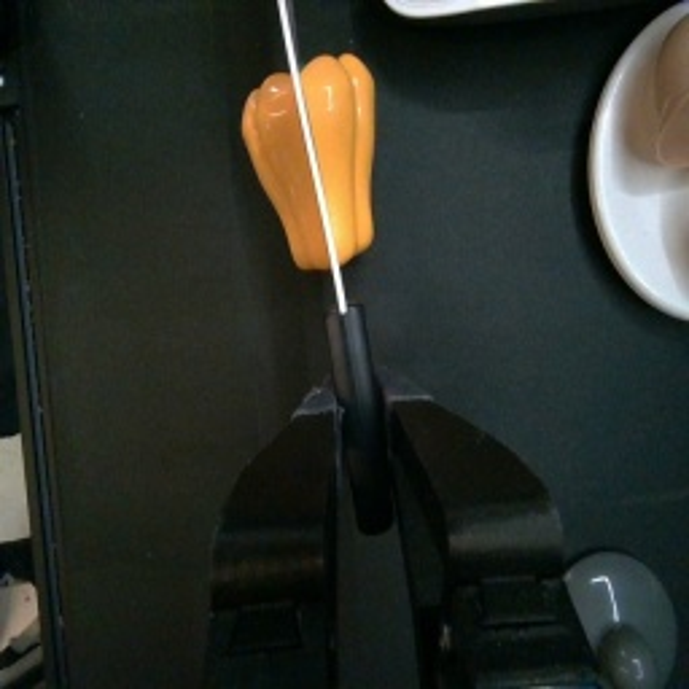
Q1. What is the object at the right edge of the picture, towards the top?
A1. It is a white dish with something pinkish-brown on it.

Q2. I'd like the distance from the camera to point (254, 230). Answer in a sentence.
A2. The estimated depth of point (254, 230) from the camera is 0.202m.

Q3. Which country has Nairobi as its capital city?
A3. Nairobi is the capital city of Kenya.

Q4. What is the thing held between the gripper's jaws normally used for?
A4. Cutting food

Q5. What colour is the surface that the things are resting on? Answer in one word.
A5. Black

